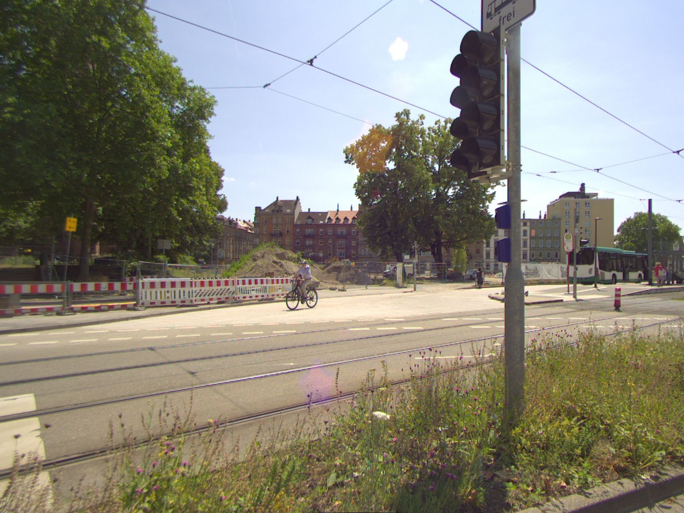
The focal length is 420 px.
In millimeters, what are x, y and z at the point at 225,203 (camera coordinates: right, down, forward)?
(-12424, -5453, 45671)

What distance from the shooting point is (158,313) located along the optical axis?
14.2 meters

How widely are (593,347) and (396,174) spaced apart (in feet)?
142

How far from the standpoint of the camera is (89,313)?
541 inches

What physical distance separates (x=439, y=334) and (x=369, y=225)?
149 ft

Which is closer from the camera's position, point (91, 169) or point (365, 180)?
point (91, 169)

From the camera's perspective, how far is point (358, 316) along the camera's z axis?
12.3m

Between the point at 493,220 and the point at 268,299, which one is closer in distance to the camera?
the point at 493,220

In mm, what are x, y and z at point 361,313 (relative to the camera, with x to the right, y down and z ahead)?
(609, 1691, 12898)

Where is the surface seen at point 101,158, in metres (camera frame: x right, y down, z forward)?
(-16.47, -6.45, 29.76)

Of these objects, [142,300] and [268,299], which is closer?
[142,300]

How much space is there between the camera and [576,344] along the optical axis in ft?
18.6

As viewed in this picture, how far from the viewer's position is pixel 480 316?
40.8 feet

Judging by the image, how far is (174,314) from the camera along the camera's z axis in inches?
546

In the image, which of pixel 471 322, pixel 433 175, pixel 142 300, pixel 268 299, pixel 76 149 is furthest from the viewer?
pixel 433 175

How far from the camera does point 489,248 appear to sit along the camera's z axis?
134 inches

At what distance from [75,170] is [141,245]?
18.7m

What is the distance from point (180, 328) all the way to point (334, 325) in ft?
12.5

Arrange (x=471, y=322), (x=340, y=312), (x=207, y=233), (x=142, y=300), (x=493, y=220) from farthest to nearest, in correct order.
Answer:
(x=207, y=233), (x=142, y=300), (x=340, y=312), (x=471, y=322), (x=493, y=220)

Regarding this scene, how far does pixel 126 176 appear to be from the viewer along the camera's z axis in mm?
25688

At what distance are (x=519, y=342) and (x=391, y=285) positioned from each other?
2399cm

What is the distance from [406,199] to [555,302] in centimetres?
3234

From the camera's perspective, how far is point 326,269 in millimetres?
43126
